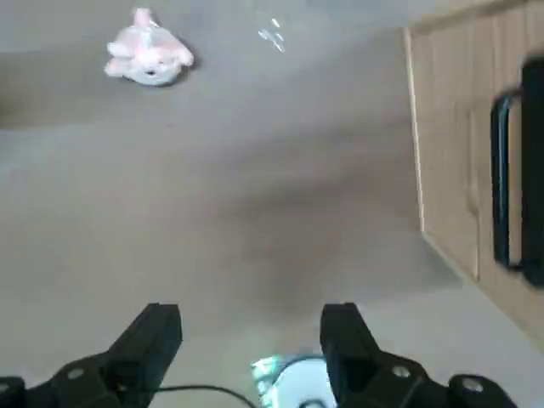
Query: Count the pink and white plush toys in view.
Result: One
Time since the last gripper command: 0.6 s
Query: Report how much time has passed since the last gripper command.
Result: 0.6 s have passed since the last gripper command.
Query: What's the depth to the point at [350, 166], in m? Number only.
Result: 0.525
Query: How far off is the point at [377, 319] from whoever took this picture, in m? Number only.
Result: 0.644
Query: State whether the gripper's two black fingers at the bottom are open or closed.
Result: The gripper's fingers are open, with a gap between them.
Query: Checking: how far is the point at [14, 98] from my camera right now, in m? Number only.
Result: 0.468
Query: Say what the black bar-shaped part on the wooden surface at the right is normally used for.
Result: Gripping or pulling
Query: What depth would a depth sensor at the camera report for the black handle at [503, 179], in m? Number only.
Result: 0.280
